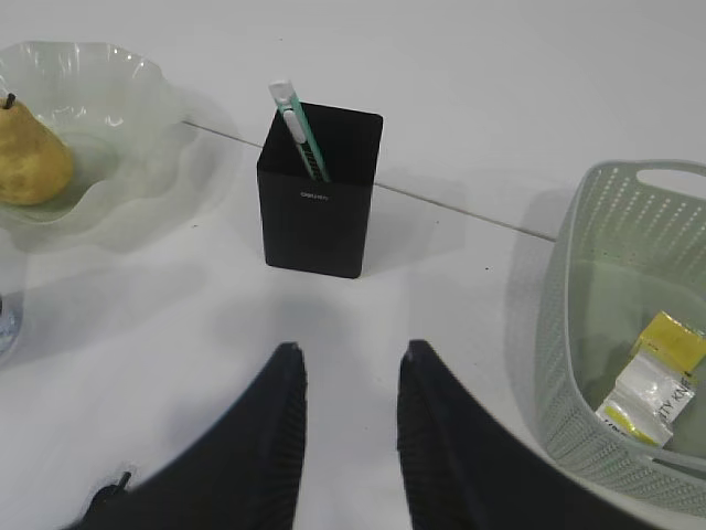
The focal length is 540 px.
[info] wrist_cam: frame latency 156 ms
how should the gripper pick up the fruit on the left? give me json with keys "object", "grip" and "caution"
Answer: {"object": "pear", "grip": "close gently around the wide part of the body", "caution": "don't squeeze hard or pull by the stem, and avoid bumping the bowl's rim"}
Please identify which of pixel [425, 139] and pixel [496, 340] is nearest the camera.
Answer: Pixel [496, 340]
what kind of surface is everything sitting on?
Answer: a plain white tabletop
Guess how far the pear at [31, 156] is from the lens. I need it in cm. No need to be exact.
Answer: 41 centimeters
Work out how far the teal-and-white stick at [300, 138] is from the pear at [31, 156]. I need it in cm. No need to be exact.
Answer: 20 centimeters
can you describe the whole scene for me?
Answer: a black holder with a slim teal and white tool in it stands on a white surface, between a wavy-rimmed bowl with a pear on the left and a pale green perforated basket on the right. the basket has a yellow and white package inside. two dark gripper fingers reach in from the bottom, and a small black object is partly visible at the lower left.
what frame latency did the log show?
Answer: the log showed a frame latency of 156 ms.
